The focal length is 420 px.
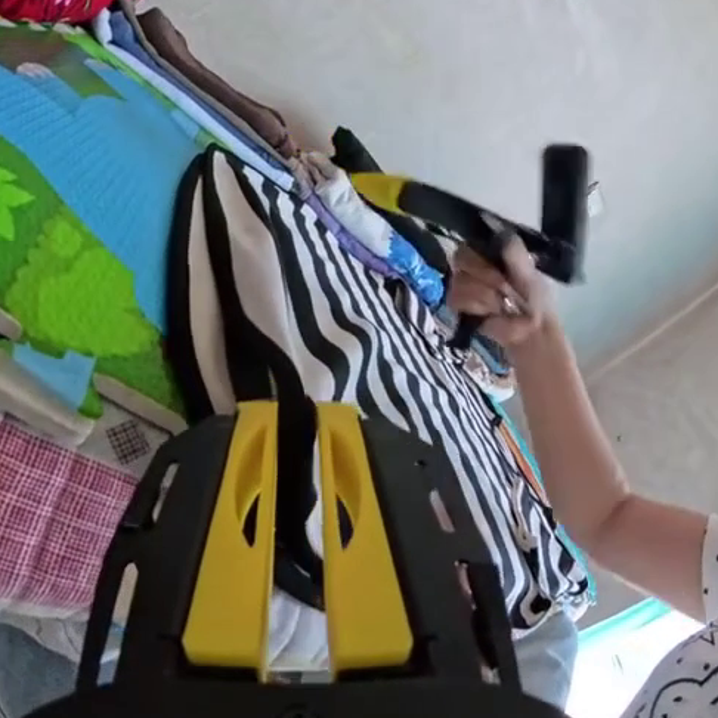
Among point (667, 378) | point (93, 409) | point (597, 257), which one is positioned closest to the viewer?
point (93, 409)

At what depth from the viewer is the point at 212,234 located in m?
0.350

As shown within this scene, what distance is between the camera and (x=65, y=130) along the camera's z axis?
251 mm

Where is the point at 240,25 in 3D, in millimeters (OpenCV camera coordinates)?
(-299, -942, 932)

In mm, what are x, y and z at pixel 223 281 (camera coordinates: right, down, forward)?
(-103, -61, 308)

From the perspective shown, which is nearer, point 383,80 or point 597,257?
point 383,80

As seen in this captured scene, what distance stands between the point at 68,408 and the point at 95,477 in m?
0.047

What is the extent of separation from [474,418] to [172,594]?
908 millimetres

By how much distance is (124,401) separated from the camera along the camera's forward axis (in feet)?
0.617

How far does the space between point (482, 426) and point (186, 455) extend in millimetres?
923

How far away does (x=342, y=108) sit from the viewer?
1.175 meters

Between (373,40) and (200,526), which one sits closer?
(200,526)

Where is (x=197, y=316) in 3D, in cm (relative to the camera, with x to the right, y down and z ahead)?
(-10.6, -2.9, 26.0)

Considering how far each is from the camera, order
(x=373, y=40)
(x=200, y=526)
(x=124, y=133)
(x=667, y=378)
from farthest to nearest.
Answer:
(x=667, y=378), (x=373, y=40), (x=124, y=133), (x=200, y=526)

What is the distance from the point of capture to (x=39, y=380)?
0.133 meters

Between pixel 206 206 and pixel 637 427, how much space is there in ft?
8.871

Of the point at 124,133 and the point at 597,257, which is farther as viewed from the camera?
the point at 597,257

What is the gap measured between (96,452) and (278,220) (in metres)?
0.481

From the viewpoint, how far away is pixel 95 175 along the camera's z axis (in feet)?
0.848

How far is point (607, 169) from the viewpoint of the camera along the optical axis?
1.512 m

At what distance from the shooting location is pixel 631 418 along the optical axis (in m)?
2.298

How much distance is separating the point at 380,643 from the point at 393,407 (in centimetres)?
41.8

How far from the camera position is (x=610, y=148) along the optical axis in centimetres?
144.5
